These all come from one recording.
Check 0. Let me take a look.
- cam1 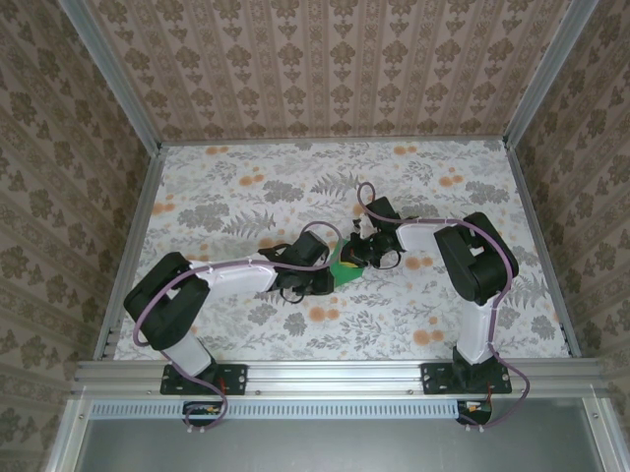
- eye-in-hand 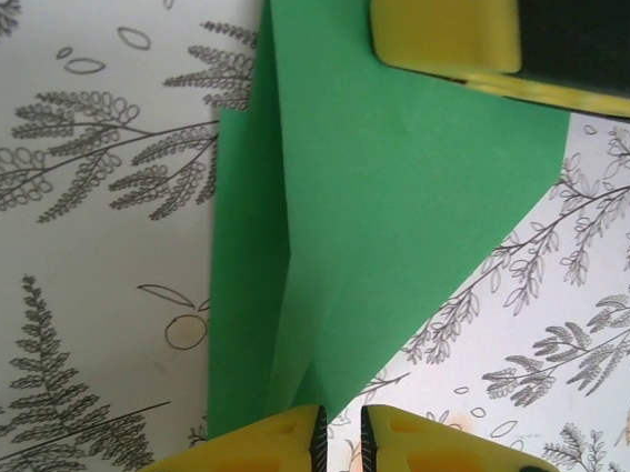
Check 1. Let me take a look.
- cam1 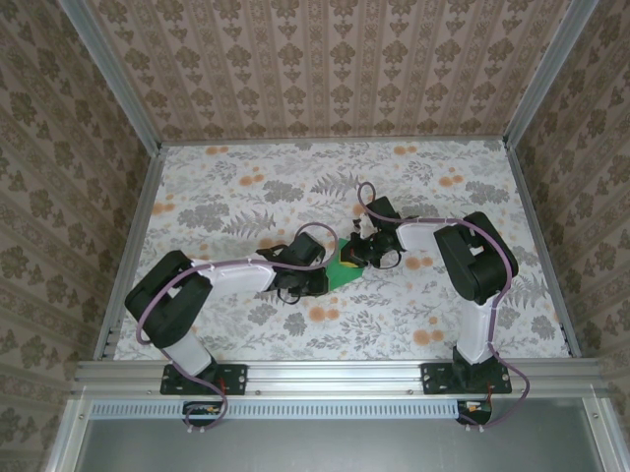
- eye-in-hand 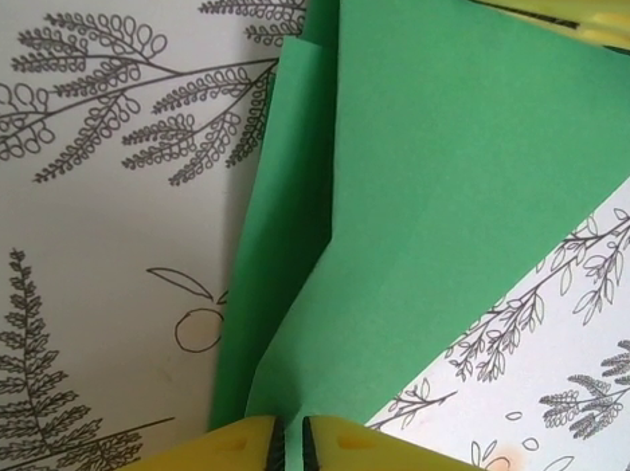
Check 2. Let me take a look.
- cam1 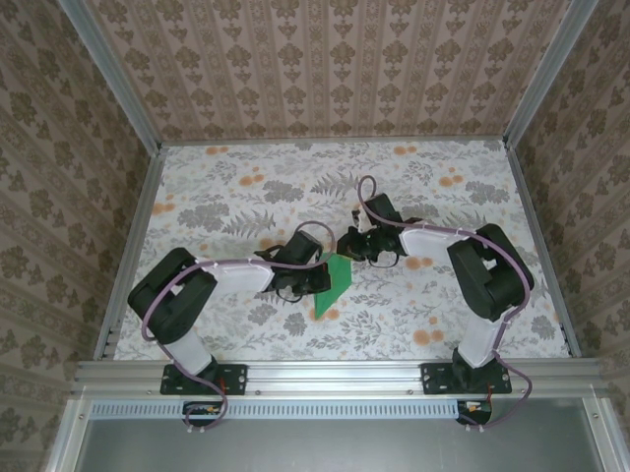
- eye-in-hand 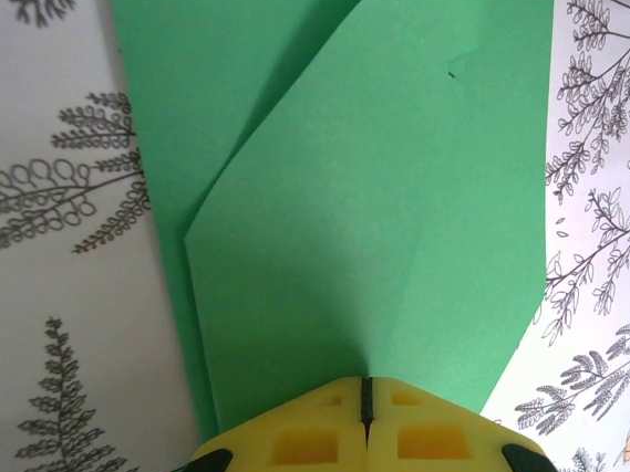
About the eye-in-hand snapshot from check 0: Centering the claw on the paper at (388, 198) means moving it 0.4 inches to the right and 1.6 inches up.
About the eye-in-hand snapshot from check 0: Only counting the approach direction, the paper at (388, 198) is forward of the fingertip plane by 1.4 inches.
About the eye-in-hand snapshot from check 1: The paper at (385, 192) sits 1.9 inches from the gripper's fingertips.
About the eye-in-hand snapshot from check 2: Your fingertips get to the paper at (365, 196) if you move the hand 0.0 inches to the left, 1.7 inches up and 0.4 inches forward.
